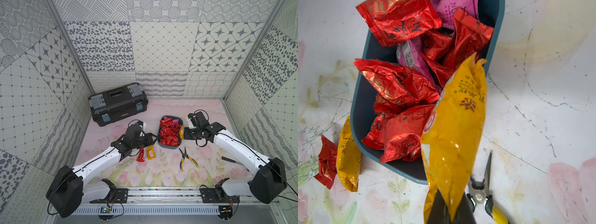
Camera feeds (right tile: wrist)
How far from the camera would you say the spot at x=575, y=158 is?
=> 7.8 inches.
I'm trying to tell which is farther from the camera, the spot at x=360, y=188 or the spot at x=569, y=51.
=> The spot at x=360, y=188.
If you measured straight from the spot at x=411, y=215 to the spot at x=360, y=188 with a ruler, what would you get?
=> 4.5 inches.
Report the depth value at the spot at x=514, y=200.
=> 8.7 inches.
